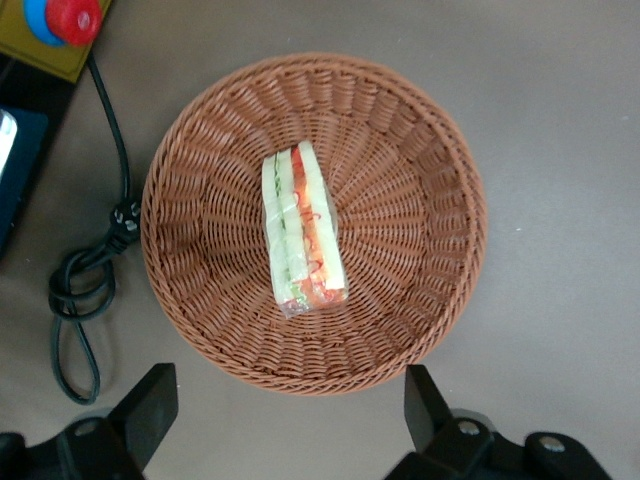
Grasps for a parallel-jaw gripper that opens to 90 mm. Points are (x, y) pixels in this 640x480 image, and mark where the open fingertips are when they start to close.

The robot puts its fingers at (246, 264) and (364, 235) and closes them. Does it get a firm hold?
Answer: Yes

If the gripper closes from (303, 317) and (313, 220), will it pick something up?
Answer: No

